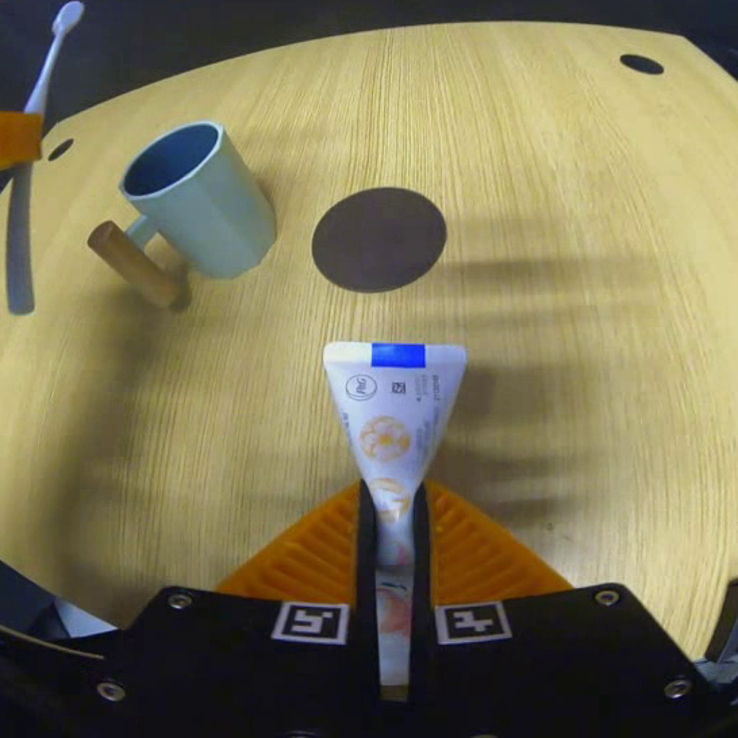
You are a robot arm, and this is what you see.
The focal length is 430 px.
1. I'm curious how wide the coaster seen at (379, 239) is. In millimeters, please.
88 mm.
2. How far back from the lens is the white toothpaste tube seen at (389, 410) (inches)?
5.3 in.
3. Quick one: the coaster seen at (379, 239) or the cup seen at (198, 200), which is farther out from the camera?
The coaster.
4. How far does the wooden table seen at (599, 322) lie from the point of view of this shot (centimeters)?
21.8 cm.
